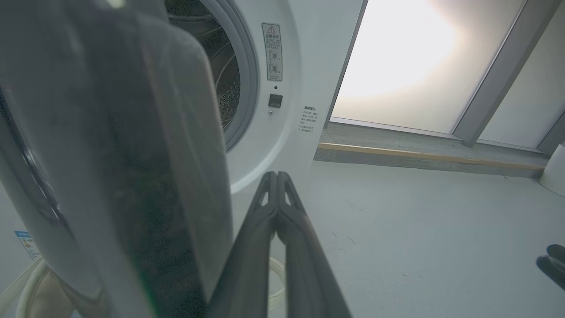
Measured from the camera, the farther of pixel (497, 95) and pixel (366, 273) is pixel (497, 95).
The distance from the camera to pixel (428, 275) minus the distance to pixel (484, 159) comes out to -67 cm.
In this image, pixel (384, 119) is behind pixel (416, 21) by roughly 32 cm.
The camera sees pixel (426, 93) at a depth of 138 cm.
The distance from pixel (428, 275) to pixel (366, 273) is 23 cm.
